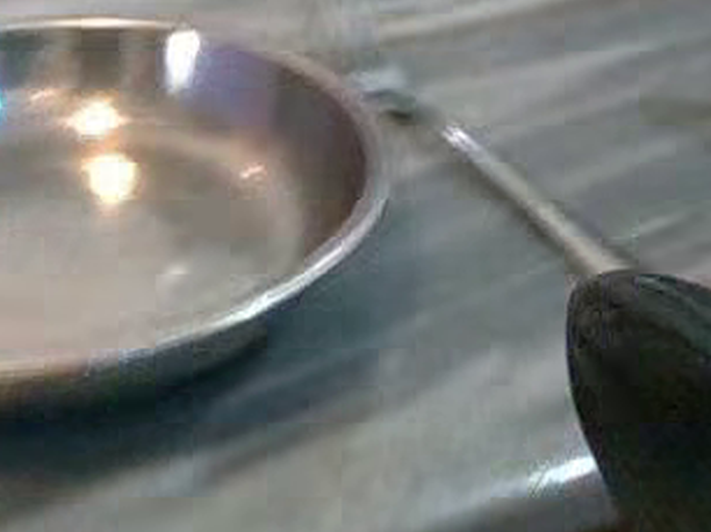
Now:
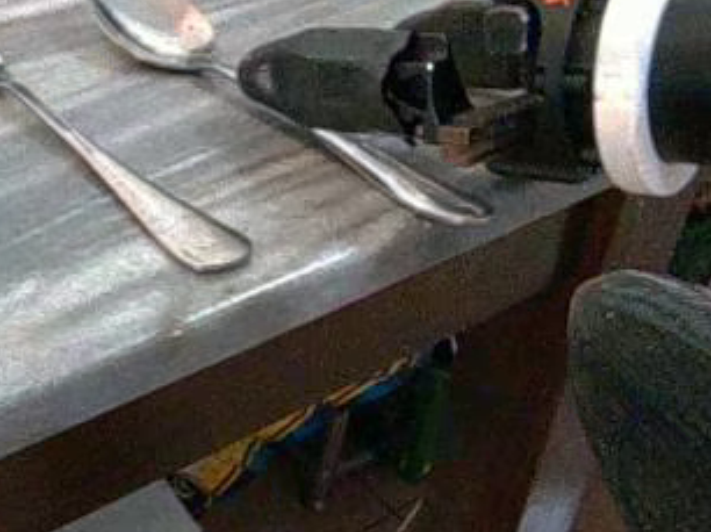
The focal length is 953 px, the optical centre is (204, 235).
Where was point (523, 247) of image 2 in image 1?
out of view
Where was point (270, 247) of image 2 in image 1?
out of view
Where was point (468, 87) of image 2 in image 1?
out of view
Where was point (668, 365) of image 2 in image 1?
on the gripper
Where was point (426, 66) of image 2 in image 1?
out of view
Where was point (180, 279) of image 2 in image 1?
hidden
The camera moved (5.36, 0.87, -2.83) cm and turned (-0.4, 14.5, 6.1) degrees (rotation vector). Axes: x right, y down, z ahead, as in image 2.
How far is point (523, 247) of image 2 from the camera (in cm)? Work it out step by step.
In image 1: out of view, so can't triangulate
Estimated depth ≈ 30.3 cm
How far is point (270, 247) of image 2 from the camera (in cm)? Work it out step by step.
In image 1: out of view, so can't triangulate
Estimated depth ≈ 25.3 cm
